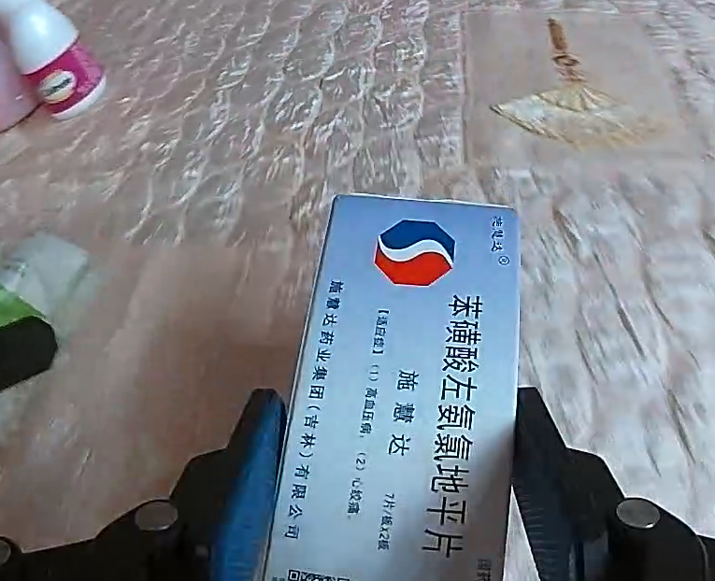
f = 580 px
### The spot at pixel column 584, row 404 is how far from the camera?
A: 112mm B: 162mm
B

### How far is the spot at pixel column 277, row 439 from the spot at pixel column 438, row 212?
A: 43mm B: 60mm C: 85mm D: 120mm
B

### Let me check the distance from the spot at pixel column 277, row 576 to the spot at pixel column 38, row 319.
A: 54mm B: 117mm C: 80mm
B

